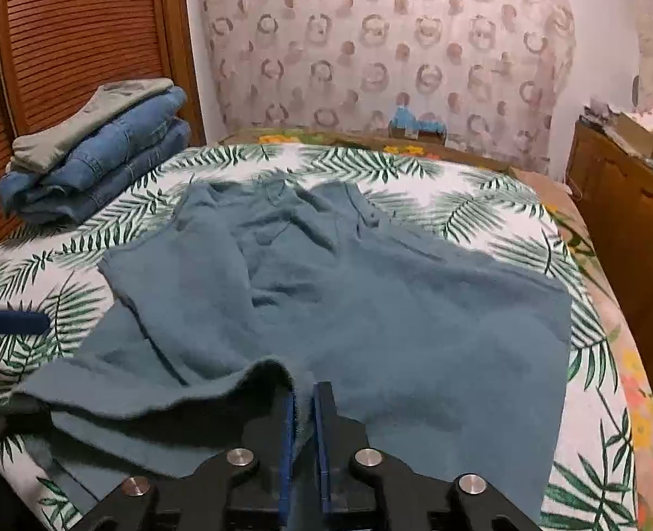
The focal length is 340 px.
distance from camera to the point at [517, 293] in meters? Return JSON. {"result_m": 0.235}
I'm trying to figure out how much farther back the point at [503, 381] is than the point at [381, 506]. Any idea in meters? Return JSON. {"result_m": 0.111}
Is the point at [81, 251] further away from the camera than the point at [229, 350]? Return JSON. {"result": true}
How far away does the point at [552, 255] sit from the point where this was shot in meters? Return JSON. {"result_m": 0.294}
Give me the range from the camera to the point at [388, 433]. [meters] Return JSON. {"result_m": 0.152}
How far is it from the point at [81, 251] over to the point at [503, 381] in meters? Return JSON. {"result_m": 0.375}
